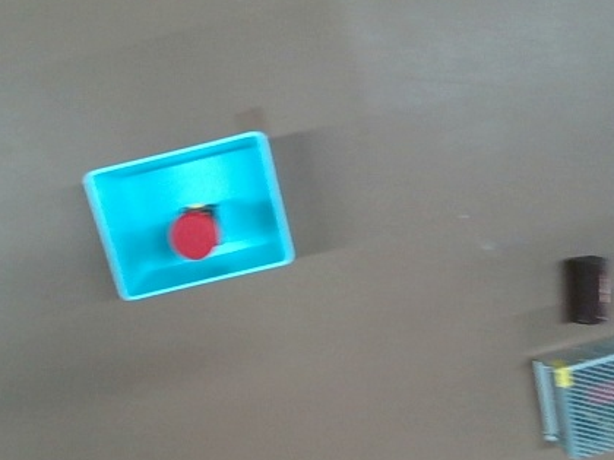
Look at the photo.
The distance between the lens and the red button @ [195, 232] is 44 centimeters.
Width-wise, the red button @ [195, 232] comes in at 4 centimeters.
